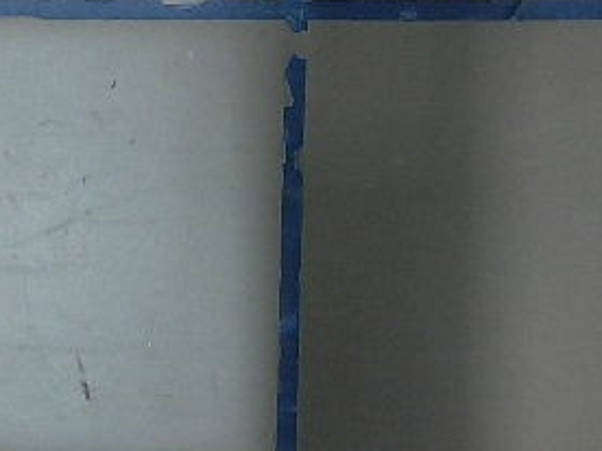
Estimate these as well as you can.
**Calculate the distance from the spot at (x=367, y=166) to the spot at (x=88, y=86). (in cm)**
13.9 cm

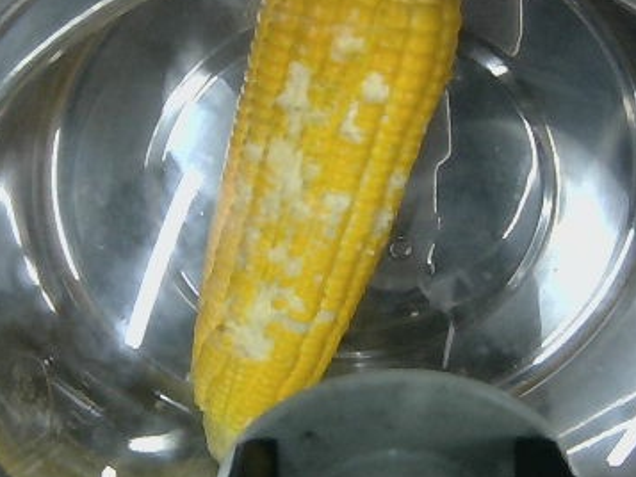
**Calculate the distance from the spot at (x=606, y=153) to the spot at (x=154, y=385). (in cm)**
17.0 cm

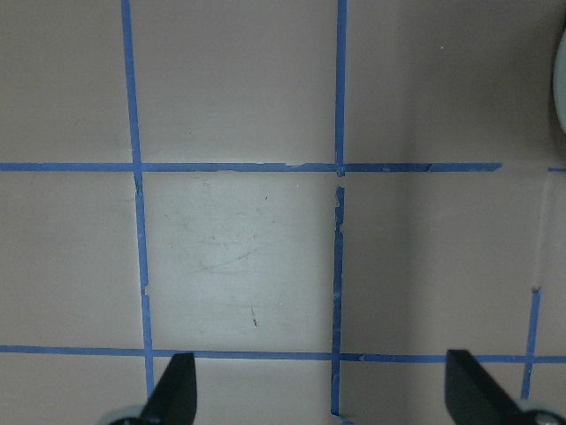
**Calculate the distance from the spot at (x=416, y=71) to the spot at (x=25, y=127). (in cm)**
45.1 cm

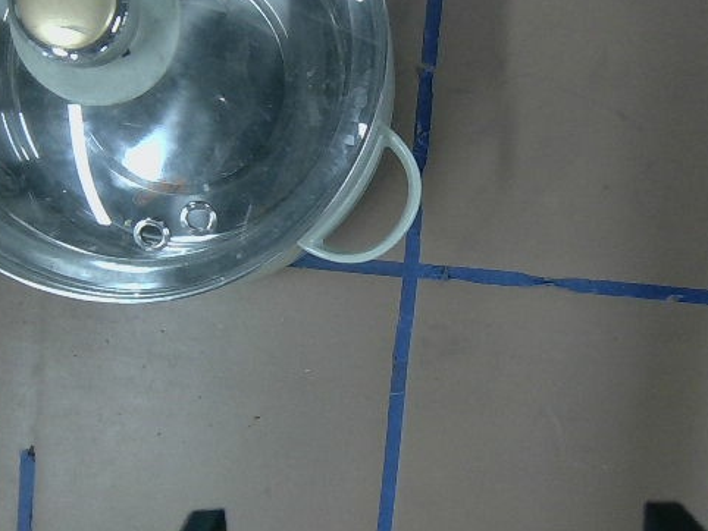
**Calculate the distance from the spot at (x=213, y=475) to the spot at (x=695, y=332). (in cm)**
33.9 cm

